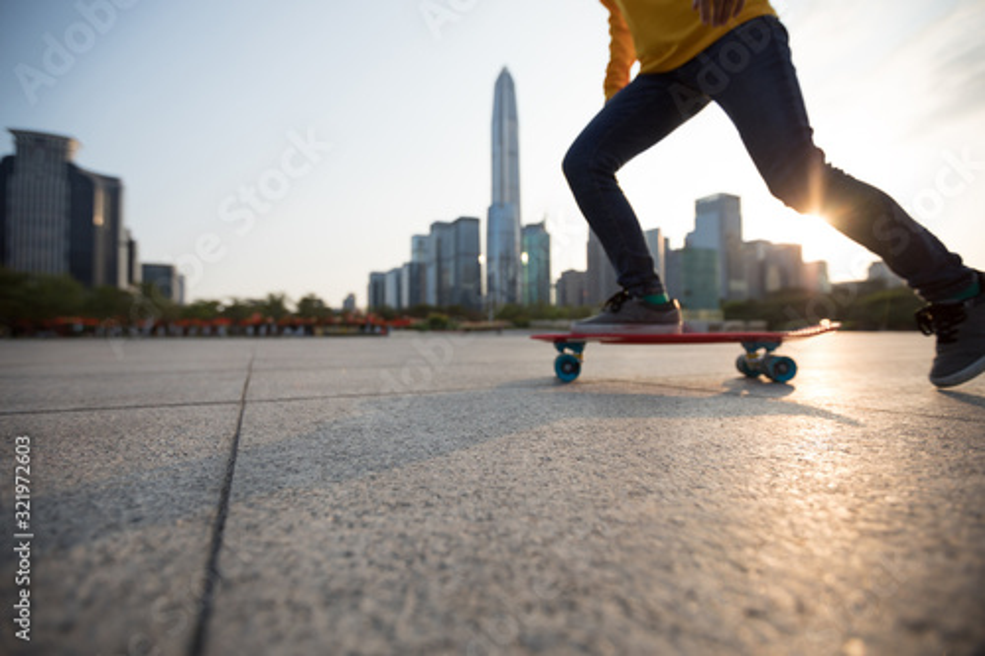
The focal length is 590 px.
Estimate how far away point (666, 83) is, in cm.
127.2
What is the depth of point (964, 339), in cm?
117.5
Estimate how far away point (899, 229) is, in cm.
112.4
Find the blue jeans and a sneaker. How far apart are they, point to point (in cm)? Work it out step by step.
Blue jeans: at (773, 150), depth: about 112.9 cm
Sneaker: at (631, 318), depth: about 139.7 cm
Offset in the image plane: about 37.9 cm
Depth offset = 139.7 - 112.9 = 26.8 cm
Straight-line distance = sqrt(offset in the image plane^2 + depth offset^2) = sqrt(37.9^2 + 26.8^2) = 46.4 cm
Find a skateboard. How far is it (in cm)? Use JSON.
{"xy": [747, 361], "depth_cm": 159.3}
